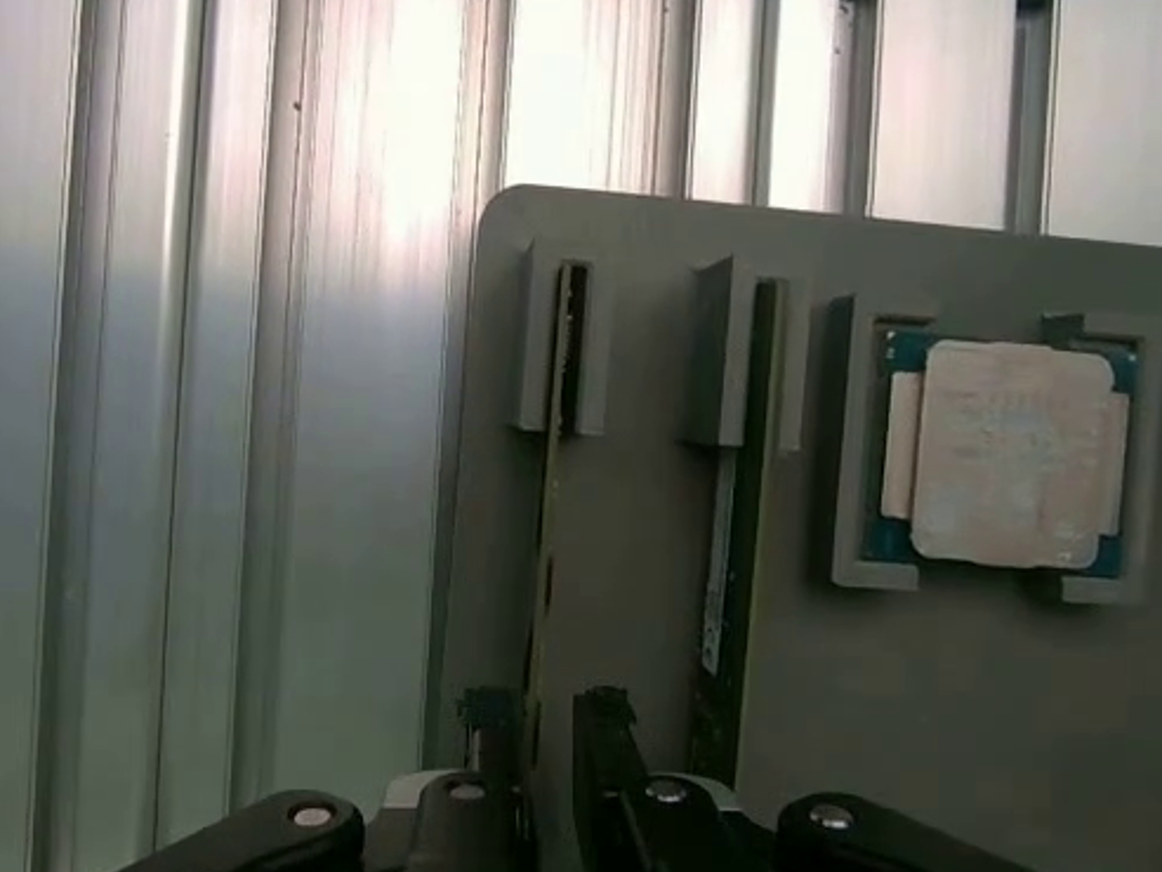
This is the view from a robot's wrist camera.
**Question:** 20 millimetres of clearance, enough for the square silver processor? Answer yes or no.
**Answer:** no

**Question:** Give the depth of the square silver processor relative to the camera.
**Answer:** 179 millimetres

